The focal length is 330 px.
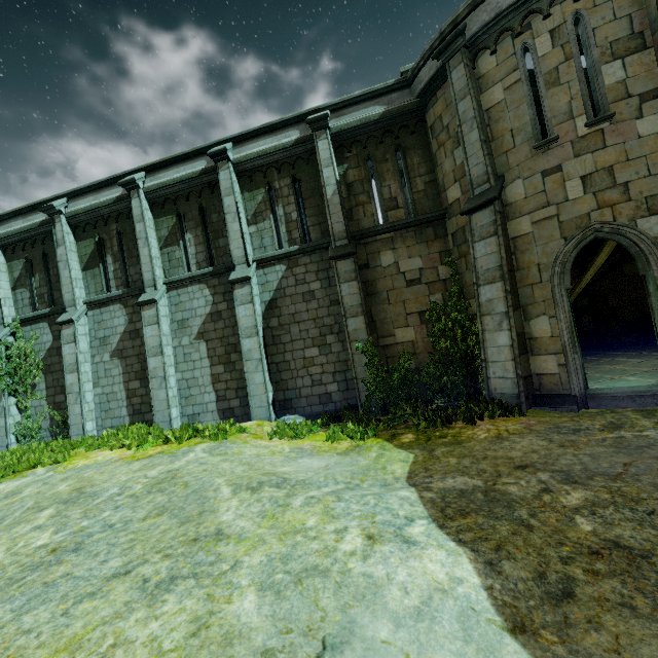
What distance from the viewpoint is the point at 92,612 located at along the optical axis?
9.91ft

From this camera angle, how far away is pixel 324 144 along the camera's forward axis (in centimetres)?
1091

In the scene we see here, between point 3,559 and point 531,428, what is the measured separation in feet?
28.8

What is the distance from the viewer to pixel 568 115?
298 inches

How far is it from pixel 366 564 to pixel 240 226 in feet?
35.3

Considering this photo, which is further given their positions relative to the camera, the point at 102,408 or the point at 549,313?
the point at 102,408

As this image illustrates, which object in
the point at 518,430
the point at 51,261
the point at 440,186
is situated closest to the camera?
the point at 518,430

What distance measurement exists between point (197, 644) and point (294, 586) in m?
0.82

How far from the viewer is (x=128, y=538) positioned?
14.1 feet

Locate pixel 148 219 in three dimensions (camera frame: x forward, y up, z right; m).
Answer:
(12.43, 4.14, -6.82)

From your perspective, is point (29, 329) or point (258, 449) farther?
point (29, 329)

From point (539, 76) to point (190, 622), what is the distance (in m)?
11.5

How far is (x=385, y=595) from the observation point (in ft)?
9.16

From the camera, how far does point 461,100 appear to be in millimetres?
8914

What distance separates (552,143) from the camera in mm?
7719

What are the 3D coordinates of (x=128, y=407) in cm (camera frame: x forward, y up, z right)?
(1245, -298, -761)

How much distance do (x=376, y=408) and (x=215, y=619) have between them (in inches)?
293

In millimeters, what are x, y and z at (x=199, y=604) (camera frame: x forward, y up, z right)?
(2869, -2398, -1125)

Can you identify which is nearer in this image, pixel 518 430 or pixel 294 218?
pixel 518 430

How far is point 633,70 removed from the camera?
704 cm

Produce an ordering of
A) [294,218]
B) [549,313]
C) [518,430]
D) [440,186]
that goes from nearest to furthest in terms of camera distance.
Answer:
[518,430] < [549,313] < [440,186] < [294,218]

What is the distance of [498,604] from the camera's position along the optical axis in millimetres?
2637

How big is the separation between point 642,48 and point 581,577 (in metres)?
10.1
